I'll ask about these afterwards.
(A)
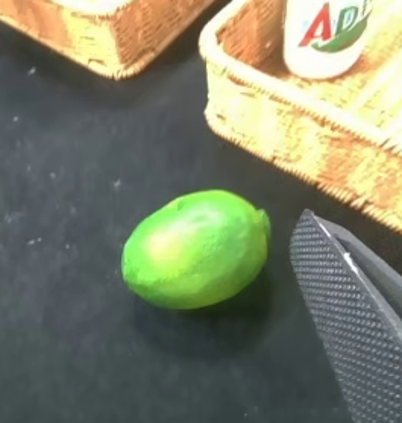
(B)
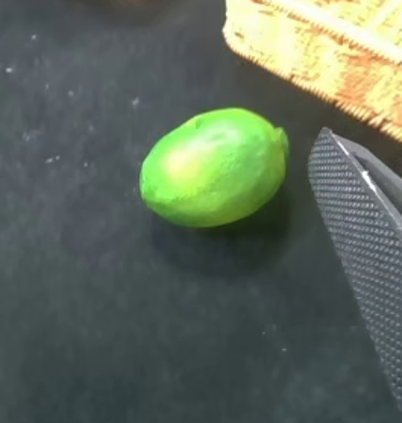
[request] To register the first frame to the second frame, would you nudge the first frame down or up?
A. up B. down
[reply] A
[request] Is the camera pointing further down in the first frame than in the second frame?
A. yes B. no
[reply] B
